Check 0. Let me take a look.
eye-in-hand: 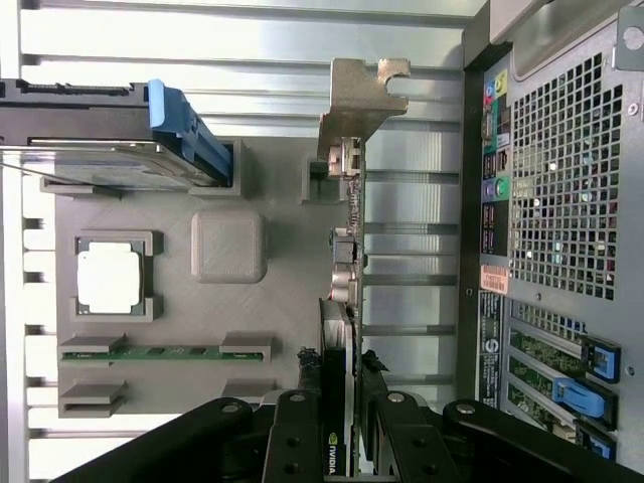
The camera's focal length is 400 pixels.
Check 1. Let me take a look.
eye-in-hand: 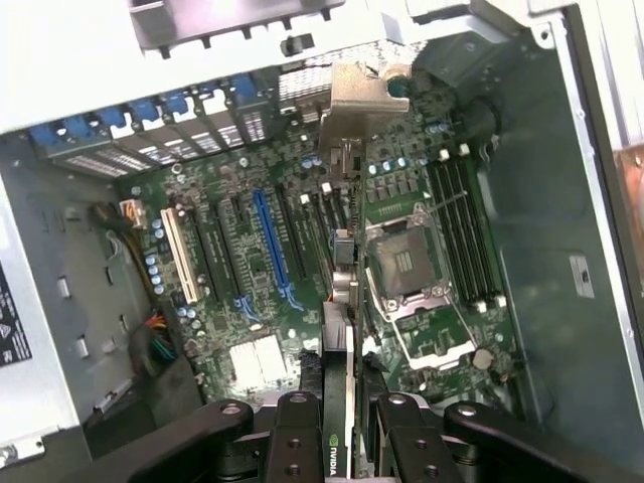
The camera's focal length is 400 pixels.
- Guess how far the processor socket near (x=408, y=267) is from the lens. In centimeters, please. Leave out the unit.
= 37.7
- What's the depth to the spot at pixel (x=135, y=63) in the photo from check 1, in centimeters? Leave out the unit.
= 36.9
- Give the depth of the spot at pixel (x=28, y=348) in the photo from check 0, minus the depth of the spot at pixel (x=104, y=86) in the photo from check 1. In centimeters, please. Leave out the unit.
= 8.9
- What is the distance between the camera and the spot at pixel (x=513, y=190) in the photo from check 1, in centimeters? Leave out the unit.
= 33.4
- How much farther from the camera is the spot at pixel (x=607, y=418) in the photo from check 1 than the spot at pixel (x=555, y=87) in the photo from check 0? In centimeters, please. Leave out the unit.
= 7.4
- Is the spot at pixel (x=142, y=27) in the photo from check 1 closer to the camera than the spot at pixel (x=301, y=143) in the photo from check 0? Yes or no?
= no
